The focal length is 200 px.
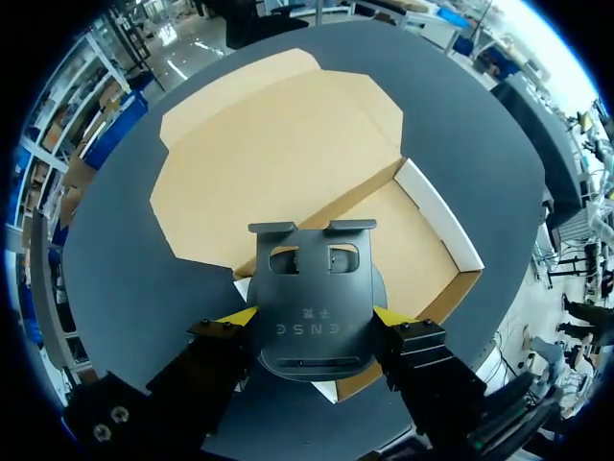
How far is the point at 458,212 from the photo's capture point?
0.212 metres

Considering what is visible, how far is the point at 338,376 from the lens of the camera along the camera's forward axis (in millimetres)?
95

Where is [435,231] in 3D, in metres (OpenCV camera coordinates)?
(0.137, -0.007, 0.204)

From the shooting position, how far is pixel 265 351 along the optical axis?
0.098m

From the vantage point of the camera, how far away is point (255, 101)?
0.163 meters

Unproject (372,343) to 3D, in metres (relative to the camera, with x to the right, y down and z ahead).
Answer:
(0.031, 0.058, 0.097)

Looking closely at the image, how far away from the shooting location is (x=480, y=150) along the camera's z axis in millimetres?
234

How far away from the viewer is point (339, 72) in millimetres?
174

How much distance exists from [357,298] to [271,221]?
0.096 meters

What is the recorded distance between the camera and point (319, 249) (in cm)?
10.7

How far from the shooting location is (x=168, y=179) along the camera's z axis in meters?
0.148

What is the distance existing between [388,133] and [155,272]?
1.031 feet

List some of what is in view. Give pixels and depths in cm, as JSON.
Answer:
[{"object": "stand", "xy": [309, 274], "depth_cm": 10.4}]

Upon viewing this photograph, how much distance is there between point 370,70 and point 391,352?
0.399 meters

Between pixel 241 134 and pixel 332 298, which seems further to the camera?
pixel 241 134

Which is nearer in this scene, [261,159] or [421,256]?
[261,159]

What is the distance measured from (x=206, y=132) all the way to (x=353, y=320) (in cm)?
20.1

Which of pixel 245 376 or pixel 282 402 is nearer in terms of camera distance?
pixel 245 376
